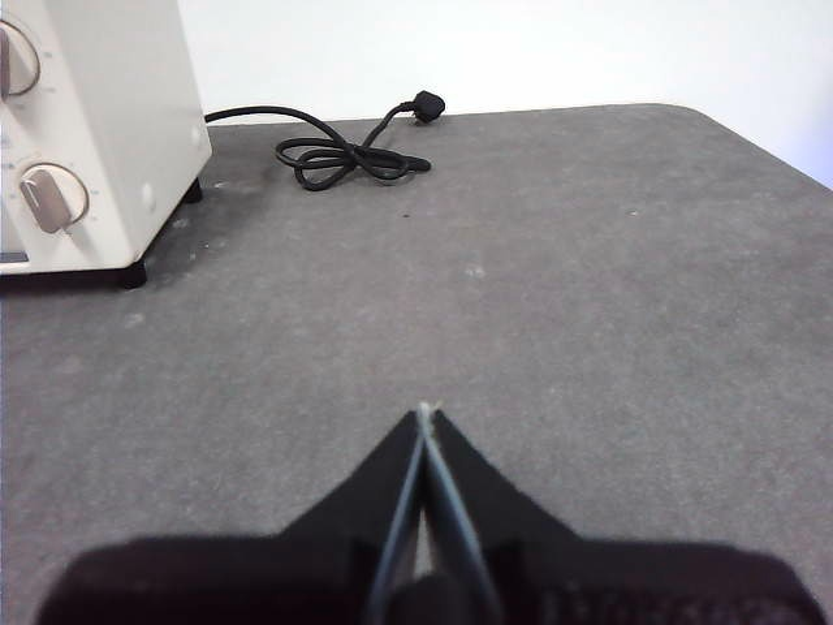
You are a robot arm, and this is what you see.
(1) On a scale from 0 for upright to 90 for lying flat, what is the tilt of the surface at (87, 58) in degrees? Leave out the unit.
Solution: 0
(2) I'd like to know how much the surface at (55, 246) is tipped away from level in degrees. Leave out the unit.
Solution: 85
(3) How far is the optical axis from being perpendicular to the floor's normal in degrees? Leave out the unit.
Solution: 34
